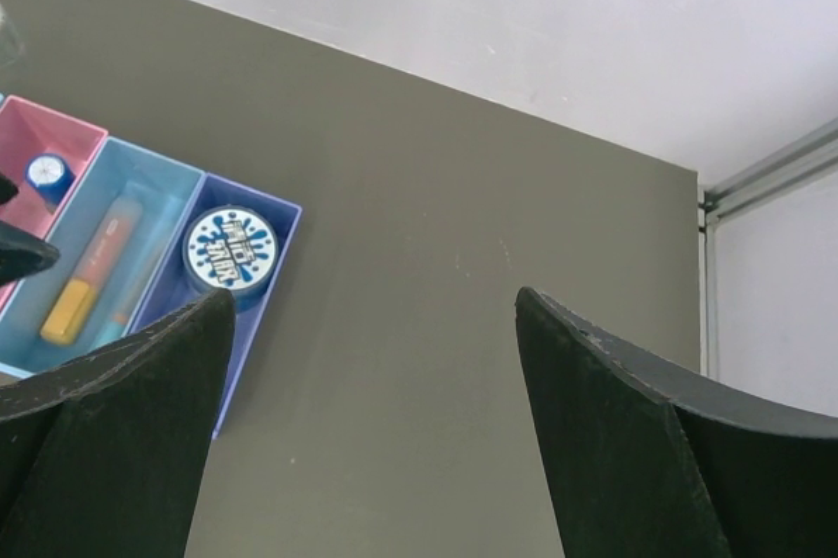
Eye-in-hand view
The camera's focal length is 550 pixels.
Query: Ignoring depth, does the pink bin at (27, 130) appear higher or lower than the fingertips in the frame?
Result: higher
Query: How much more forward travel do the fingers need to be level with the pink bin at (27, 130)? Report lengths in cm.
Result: around 23.9 centimeters
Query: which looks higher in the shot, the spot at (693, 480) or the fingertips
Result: the fingertips
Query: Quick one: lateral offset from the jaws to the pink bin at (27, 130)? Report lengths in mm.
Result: 267 millimeters to the left
